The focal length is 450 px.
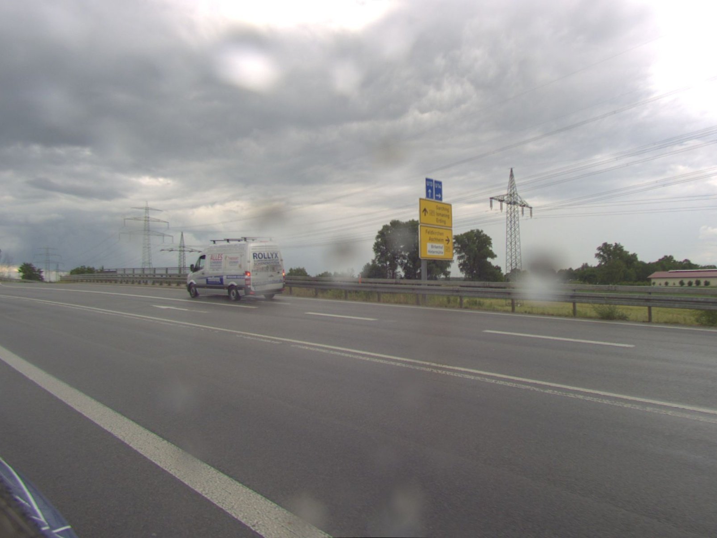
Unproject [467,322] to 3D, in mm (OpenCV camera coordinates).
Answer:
(2915, 1371, 11811)

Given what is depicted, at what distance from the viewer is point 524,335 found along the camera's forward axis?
9.46 meters

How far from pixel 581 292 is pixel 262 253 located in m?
11.6

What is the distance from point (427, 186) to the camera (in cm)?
1902

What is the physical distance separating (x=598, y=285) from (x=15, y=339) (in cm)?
1503

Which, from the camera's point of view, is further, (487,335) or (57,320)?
(57,320)

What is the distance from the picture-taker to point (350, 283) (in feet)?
64.4

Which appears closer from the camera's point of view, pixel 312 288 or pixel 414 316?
pixel 414 316

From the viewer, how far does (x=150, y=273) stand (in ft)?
121

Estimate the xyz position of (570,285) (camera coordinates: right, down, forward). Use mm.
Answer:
(6407, 481, 13237)

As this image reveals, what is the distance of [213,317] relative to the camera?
13.9m

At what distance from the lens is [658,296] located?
1139 centimetres

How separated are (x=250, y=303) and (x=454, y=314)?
8.68 meters

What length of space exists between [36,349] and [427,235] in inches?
542

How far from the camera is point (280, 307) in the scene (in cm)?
1679

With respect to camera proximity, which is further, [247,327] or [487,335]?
[247,327]

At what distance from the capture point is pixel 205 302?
20.4m

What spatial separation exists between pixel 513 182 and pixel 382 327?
239 feet

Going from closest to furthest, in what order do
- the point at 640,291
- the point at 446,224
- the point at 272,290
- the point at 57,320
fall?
the point at 640,291 < the point at 57,320 < the point at 272,290 < the point at 446,224

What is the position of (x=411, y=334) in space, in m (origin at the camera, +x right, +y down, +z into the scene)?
(1.16, 1.39, 9.71)

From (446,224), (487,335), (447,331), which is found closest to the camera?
(487,335)

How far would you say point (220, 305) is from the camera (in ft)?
63.0

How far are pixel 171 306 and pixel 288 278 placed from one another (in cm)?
505
